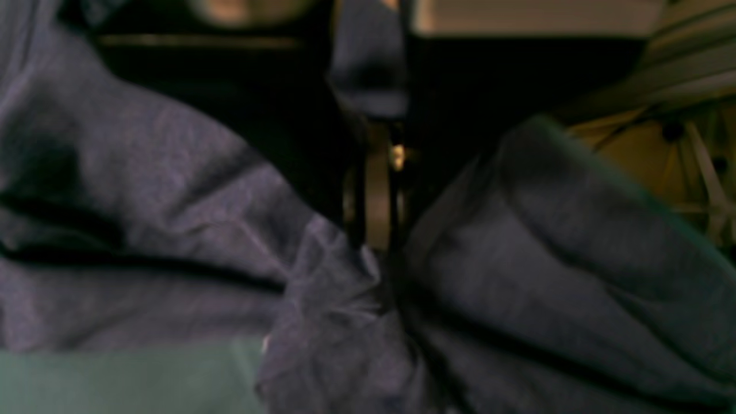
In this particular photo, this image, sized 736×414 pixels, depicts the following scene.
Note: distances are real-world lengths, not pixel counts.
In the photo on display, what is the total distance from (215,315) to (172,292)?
0.070 feet

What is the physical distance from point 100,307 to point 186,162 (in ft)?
0.230

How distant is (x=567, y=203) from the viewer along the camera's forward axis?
198mm

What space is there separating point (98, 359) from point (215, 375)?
48mm

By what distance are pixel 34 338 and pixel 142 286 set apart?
45mm

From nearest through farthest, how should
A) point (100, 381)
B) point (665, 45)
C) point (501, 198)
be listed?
1. point (100, 381)
2. point (501, 198)
3. point (665, 45)

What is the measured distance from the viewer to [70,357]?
126mm

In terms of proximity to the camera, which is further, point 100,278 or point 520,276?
point 520,276

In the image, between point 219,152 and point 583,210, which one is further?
point 583,210

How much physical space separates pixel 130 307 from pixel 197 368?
3.9 centimetres

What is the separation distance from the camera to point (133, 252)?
139 millimetres

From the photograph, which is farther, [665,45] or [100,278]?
[665,45]

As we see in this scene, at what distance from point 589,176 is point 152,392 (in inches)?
10.46

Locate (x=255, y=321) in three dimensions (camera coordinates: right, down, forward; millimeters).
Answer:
(-54, 54, 146)

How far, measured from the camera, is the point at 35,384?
12.2 cm

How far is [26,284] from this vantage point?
0.122 meters

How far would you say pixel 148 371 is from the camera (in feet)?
0.440

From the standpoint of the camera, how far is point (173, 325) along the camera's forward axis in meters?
0.138

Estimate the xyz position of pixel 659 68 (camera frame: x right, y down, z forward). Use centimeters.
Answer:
(23.9, -11.4, 25.1)

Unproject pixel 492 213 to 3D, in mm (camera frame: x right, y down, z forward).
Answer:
(73, 4, 181)

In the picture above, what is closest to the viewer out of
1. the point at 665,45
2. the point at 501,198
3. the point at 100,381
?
the point at 100,381

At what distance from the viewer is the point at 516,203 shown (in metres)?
0.189

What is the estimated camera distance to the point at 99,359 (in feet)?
0.424
